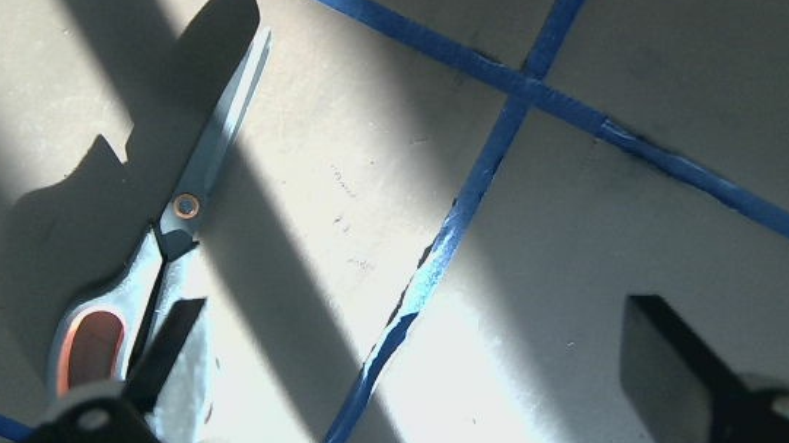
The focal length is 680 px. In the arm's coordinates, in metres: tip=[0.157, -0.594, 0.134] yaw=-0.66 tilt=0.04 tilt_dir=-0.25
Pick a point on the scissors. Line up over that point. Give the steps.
Scissors: at (108, 330)
Where the gripper would land: (390, 174)
Offset right in the image ~ -0.123 m
Offset up in the image ~ -0.065 m
Image right, in the arm's axes = (cos(yaw), sin(yaw)) = (cos(-0.66), sin(-0.66)) = (0.790, -0.613)
Image up, in the arm's axes = (-sin(yaw), cos(yaw)) = (0.613, 0.790)
Move = offset right * image right + offset up * image up = -0.123 * (0.790, -0.613) + (-0.065) * (0.613, 0.790) = (-0.137, 0.024) m
New position = tip + move = (0.157, -0.594) + (-0.137, 0.024) = (0.020, -0.570) m
Distance to move = sqrt((-0.137)**2 + 0.024**2) = 0.139 m
Lined up already (within 0.02 m)? 0.139 >= 0.02, so no
